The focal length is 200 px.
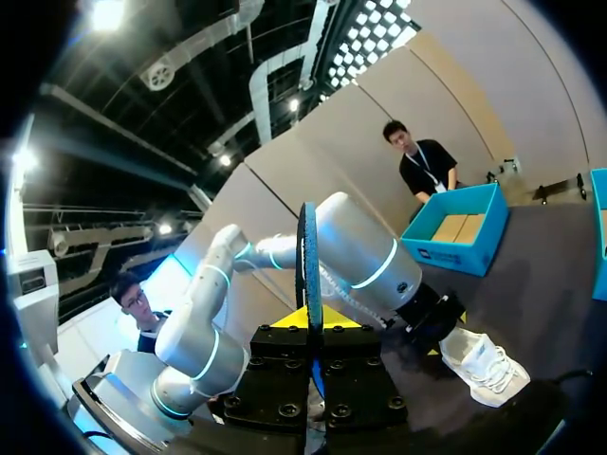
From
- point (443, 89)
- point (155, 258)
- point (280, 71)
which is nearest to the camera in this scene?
point (443, 89)

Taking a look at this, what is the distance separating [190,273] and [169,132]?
4002mm

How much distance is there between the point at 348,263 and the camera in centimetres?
25.9

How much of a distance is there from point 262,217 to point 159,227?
5893mm

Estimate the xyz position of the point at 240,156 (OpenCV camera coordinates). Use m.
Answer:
(-2.337, -2.329, 5.468)

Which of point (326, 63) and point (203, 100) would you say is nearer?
point (203, 100)

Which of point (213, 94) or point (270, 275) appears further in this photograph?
point (213, 94)

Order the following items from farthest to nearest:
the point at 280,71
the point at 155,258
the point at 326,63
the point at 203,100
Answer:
the point at 155,258, the point at 326,63, the point at 280,71, the point at 203,100

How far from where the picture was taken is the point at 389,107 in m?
1.664

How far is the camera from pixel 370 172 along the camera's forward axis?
74.24 inches

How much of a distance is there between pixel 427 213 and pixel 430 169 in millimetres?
841

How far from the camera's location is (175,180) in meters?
4.713

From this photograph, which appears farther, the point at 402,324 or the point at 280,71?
the point at 280,71

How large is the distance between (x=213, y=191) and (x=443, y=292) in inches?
264.64

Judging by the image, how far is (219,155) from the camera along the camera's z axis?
535.9 cm

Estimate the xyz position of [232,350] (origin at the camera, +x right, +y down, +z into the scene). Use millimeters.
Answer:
(-156, 216, 300)

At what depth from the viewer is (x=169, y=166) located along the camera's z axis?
4182mm

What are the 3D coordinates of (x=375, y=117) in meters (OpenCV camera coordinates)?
(0.588, -1.179, 1.721)

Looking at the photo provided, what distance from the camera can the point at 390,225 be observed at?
6.693ft

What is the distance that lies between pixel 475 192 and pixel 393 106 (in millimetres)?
1579

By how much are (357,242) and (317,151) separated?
1769 millimetres

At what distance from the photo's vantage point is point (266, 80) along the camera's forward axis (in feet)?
13.103

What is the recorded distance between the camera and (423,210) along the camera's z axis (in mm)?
796
